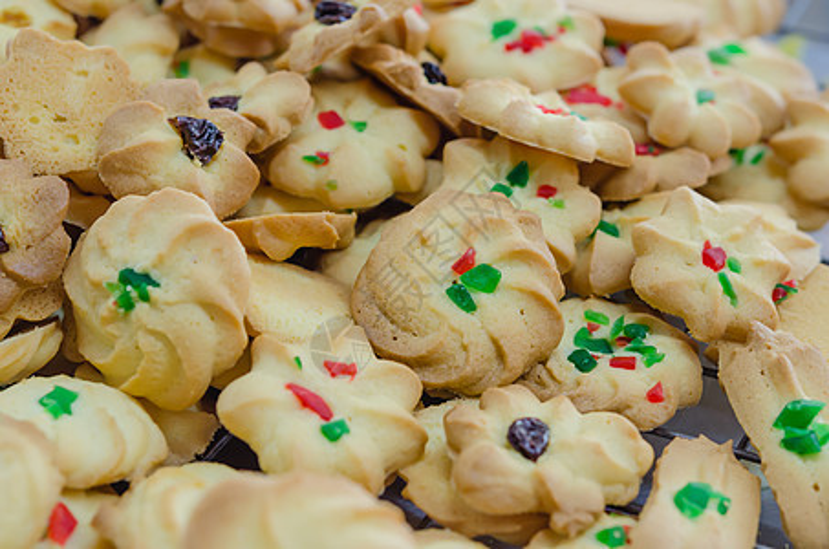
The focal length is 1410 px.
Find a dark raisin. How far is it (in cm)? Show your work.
Position in the image: (198, 138)
Opposite edges: (172, 118), (215, 152)
Apparent size = √((215 - 172)² + (152 - 118)²) = 55 px
True size ≈ 1.3 cm
Depth = focal length · true size / apparent size = 1410 · 1.3 / 55 = 33.3 cm
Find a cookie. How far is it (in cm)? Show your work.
Position in the image: (160, 297)
Opposite edges: (150, 194), (169, 409)
Apparent size = √((169 - 150)² + (409 - 194)²) = 216 px
True size ≈ 4.7 cm
Depth = focal length · true size / apparent size = 1410 · 4.7 / 216 = 30.7 cm
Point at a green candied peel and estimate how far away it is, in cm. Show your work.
Position in the image: (699, 500)
Opposite edges: (674, 498), (731, 502)
Apparent size = √((731 - 674)² + (502 - 498)²) = 57 px
True size ≈ 1.2 cm
Depth = focal length · true size / apparent size = 1410 · 1.2 / 57 = 29.7 cm
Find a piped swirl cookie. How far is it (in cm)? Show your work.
Position in the image: (462, 291)
Opposite edges: (357, 277), (557, 308)
Apparent size = √((557 - 357)² + (308 - 277)²) = 202 px
True size ≈ 4.7 cm
Depth = focal length · true size / apparent size = 1410 · 4.7 / 202 = 32.8 cm
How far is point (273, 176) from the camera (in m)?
0.361
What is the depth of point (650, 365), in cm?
33.3
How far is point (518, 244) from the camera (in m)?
0.331
